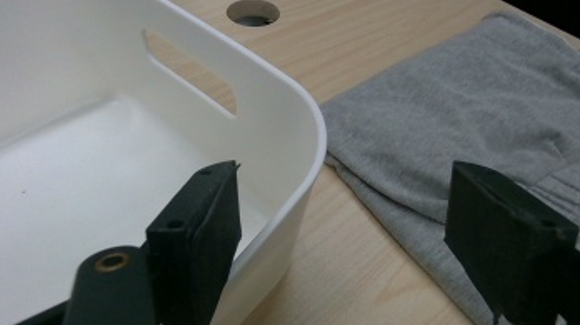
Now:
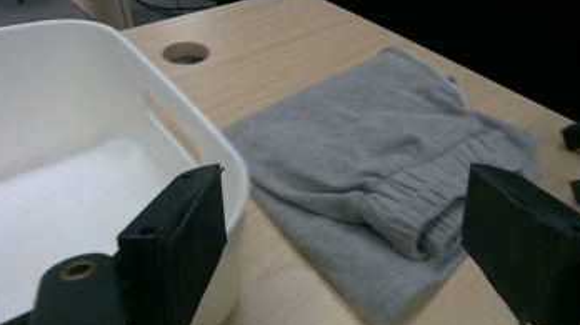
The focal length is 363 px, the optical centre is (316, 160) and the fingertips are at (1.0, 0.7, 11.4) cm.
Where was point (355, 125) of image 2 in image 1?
[470, 110]
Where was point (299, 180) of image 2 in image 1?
[416, 180]
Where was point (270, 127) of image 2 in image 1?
[370, 109]
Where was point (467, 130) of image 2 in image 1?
out of view
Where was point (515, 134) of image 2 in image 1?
out of view
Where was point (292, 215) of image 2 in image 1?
[410, 224]
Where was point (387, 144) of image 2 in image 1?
[517, 136]
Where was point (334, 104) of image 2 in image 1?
[442, 82]
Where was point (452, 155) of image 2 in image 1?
out of view
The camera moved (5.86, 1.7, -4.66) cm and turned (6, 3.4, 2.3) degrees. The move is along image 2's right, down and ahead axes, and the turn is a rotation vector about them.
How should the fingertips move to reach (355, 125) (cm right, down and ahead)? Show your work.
Same point in image 1: (470, 110)
Lens distortion: small
With the camera's turn undone = (470, 110) rotated by (-6, -3.4, -2.3) degrees = (443, 144)
Shift in x = 443 - 355 = 88 px
Pixels from centre = 443 - 316 = 127 px
Depth = (focal length × move right - pixels from centre × move ahead) / shift = (363 × 5.86 - 127 × (-4.66)) / 88 = (2127.18 - (-591.82)) / 88 = 2719 / 88 = 30.9 cm
Right of the camera = (x - centre x) × depth / focal length = (355 - 316) × 30.9 / 363 = 3.3 cm
Down from the camera = (y - centre y) × depth / focal length = (125 - 160) × 30.9 / 363 = -3.0 cm
From the fingertips = (right, down, depth) - fingertips = (3.3, -3.0, 30.9) - (1.0, 0.7, 11.4) = (2.3, -3.7, 19.5) cm
Is that point where the fingertips would close? no
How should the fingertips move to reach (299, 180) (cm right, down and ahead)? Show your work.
Same point in image 1: (416, 180)
Lens distortion: small
With the camera's turn undone = (416, 180) rotated by (-6, -3.4, -2.3) degrees = (396, 214)
Shift in x = 396 - 299 = 97 px
Pixels from centre = 396 - 316 = 80 px
Depth = (focal length × move right - pixels from centre × move ahead) / shift = (363 × 5.86 - 80 × (-4.66)) / 97 = (2127.18 - (-372.8)) / 97 = 2499.98 / 97 = 25.8 cm
Right of the camera = (x - centre x) × depth / focal length = (299 - 316) × 25.8 / 363 = -1.2 cm
Down from the camera = (y - centre y) × depth / focal length = (180 - 160) × 25.8 / 363 = 1.4 cm
From the fingertips = (right, down, depth) - fingertips = (-1.2, 1.4, 25.8) - (1.0, 0.7, 11.4) = (-2.2, 0.7, 14.4) cm
Is that point where the fingertips would close? no
